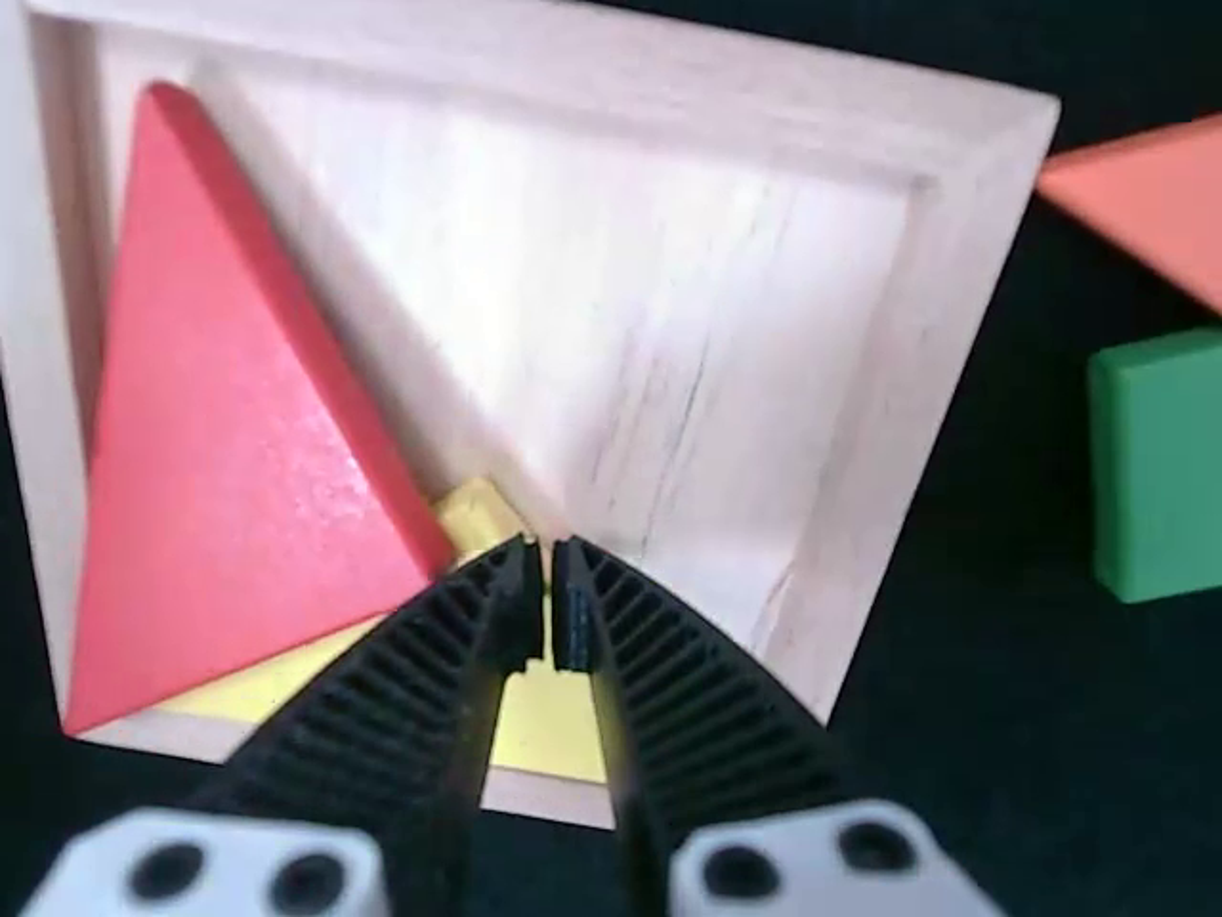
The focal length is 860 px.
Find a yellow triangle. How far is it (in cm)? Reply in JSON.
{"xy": [545, 717], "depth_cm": 14.5}
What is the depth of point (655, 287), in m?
0.12
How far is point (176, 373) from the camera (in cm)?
11.5
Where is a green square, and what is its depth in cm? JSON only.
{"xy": [1156, 461], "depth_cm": 11.7}
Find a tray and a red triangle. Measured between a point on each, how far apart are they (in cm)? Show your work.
Tray: pixel (575, 86), depth ≈ 10.2 cm
Red triangle: pixel (231, 423), depth ≈ 11.8 cm
Offset across the image ≈ 6.2 cm
Depth offset = 11.8 - 10.2 = 1.6 cm
Distance = sqrt(offset across the image^2 + depth offset^2) = sqrt(6.2^2 + 1.6^2) = 6.4 cm
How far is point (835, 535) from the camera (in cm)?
12.9
